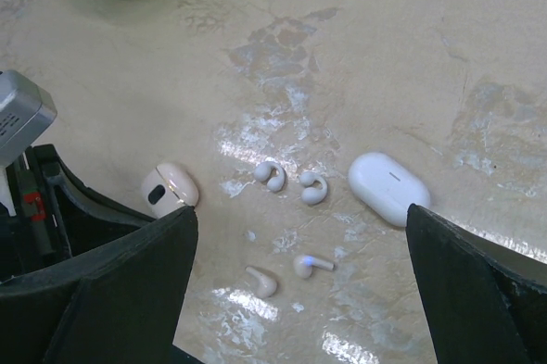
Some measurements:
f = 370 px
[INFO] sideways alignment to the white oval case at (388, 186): 63mm right.
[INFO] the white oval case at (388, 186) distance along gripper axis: 81mm.
